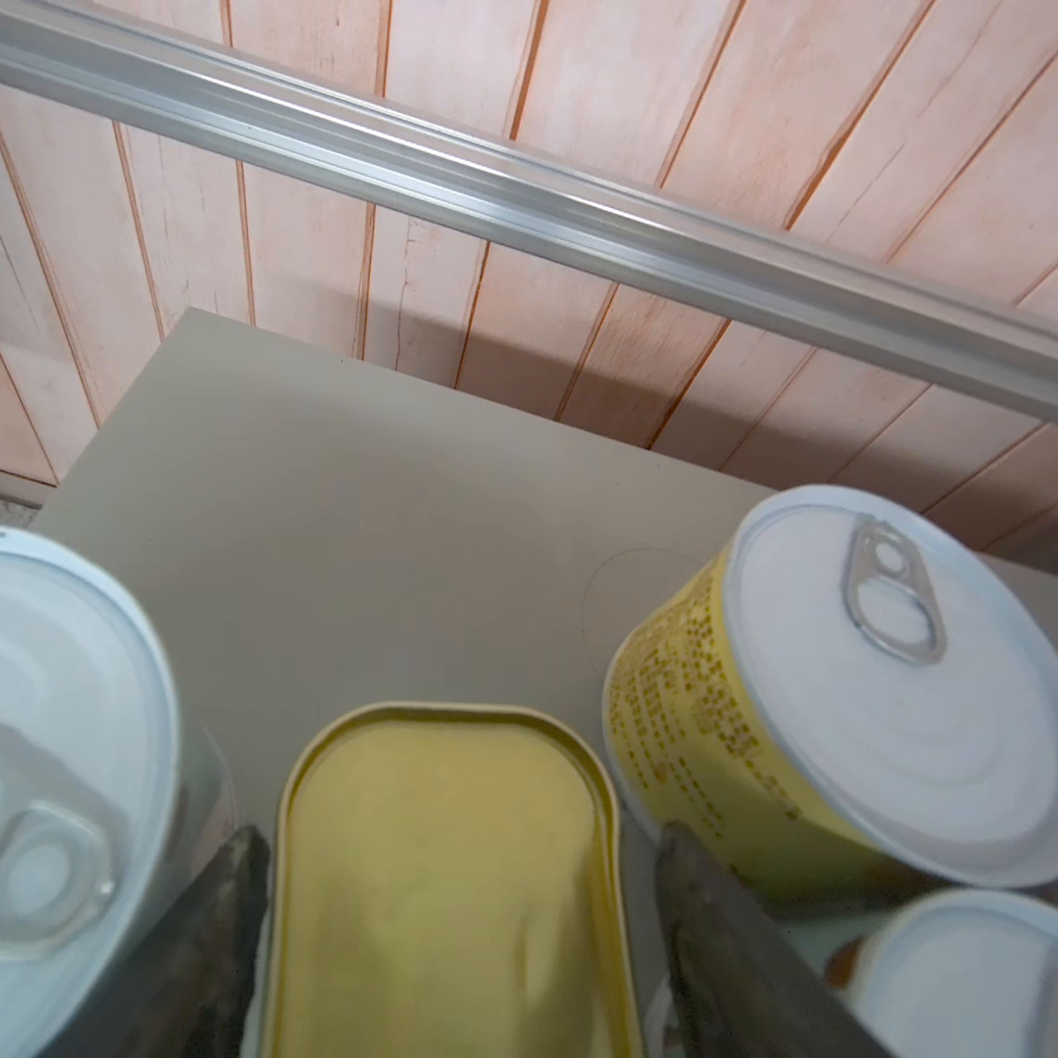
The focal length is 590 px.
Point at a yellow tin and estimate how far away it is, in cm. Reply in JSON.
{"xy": [450, 938], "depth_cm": 8.6}
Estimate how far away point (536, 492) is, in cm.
20.0
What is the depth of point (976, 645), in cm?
12.1
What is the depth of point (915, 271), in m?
0.29
